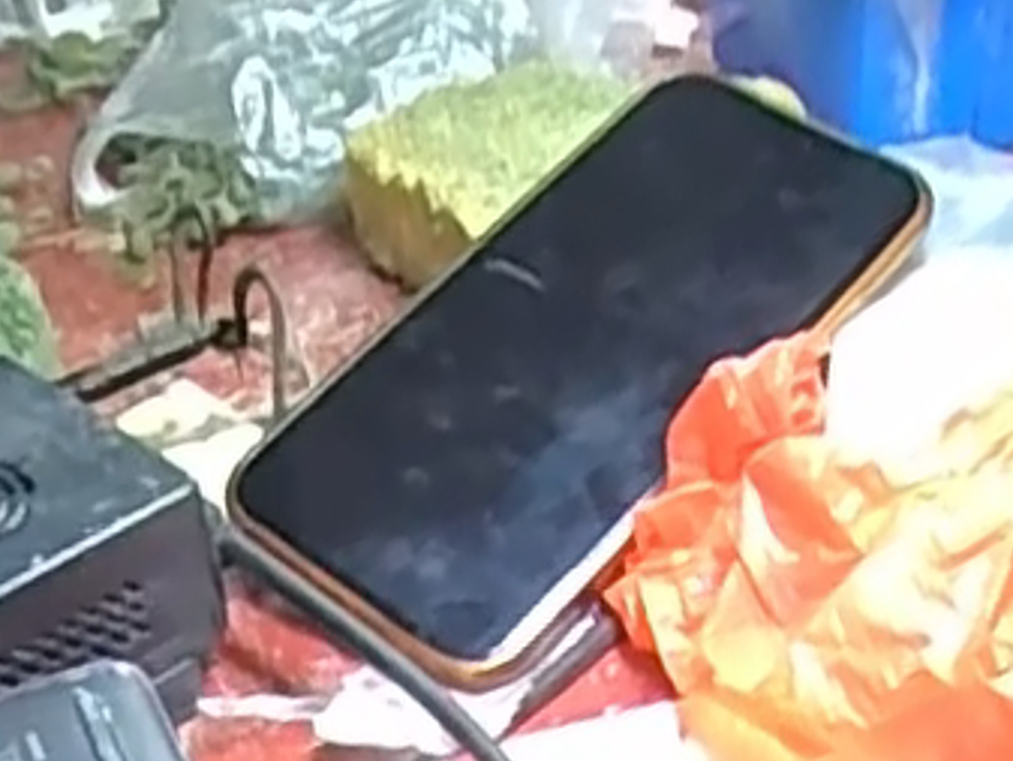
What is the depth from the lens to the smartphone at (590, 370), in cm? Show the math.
Edge pixels: (809, 120), (344, 607)
Actual size parallel to the image plane ~ 14.6 cm
Size in the image = sqrt((809 - 344)**2 + (607 - 120)**2) = 673 px
Focal length ~ 1820 px
Distance = focal length * actual size / size in the image = 1820 * 14.6 / 673 = 39.5 cm
